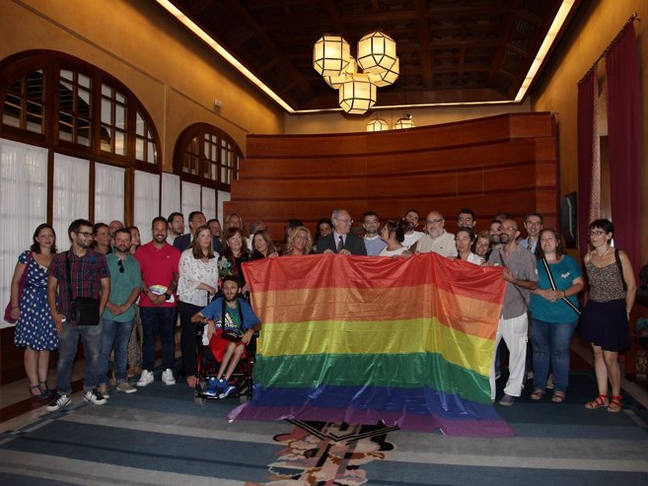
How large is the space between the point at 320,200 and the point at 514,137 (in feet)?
10.3

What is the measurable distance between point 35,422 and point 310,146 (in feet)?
20.0

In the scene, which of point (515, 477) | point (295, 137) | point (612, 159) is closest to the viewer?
point (515, 477)

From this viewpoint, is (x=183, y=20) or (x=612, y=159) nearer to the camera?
(x=612, y=159)

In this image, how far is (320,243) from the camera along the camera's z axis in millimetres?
5457

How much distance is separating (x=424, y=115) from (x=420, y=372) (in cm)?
1086

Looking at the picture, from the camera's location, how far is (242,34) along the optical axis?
9603 millimetres

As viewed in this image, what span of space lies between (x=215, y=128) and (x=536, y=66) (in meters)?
6.26

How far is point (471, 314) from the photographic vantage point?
13.1 feet

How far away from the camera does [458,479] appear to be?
2.95 m

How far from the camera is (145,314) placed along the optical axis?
5063 millimetres

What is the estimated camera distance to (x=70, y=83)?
629cm

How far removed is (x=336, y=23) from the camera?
9.45 m

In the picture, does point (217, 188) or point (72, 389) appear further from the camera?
point (217, 188)

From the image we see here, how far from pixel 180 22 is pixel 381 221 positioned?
450cm

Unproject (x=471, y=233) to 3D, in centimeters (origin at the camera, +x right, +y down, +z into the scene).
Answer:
(131, -9, 479)

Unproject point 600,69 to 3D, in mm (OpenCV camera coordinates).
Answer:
(3533, -2221, 6918)

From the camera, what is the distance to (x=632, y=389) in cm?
479

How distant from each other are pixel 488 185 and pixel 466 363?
4.41 meters

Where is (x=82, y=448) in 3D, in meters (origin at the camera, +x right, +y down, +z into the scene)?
(-1.55, 1.32, 3.46)

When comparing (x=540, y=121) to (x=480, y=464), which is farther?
(x=540, y=121)

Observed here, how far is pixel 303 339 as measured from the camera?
169 inches

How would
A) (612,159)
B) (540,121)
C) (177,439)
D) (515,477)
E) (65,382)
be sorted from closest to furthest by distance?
(515,477), (177,439), (65,382), (612,159), (540,121)
